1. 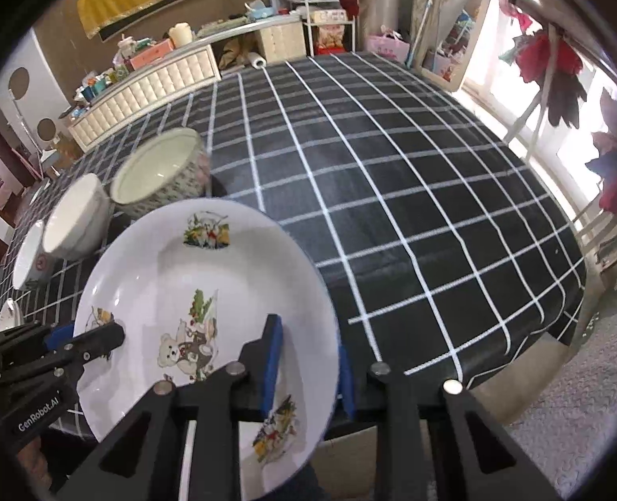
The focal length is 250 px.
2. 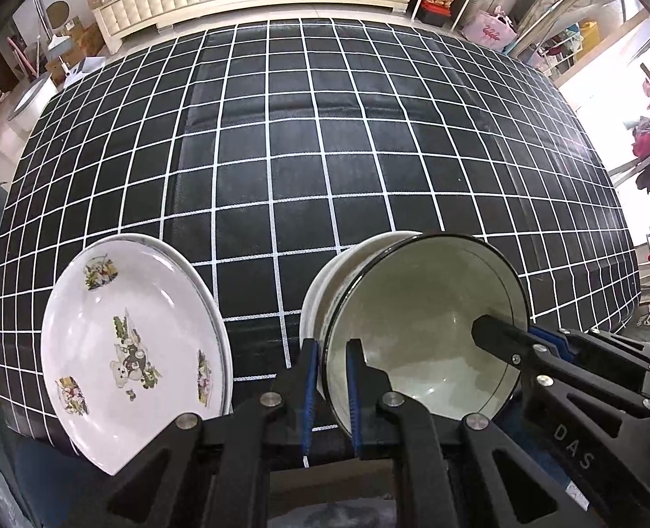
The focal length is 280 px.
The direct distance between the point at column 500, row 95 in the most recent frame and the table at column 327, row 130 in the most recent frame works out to 32.4 cm.
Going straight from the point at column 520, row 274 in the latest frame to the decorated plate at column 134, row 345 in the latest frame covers 36.0 cm.
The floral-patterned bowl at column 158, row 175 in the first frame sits 22.7 cm from the camera.
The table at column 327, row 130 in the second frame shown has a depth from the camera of 25.0 cm.
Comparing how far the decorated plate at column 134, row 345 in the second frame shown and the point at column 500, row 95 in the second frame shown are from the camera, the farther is the point at column 500, row 95 in the second frame shown.
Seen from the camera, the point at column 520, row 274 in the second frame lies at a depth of 23.6 cm.
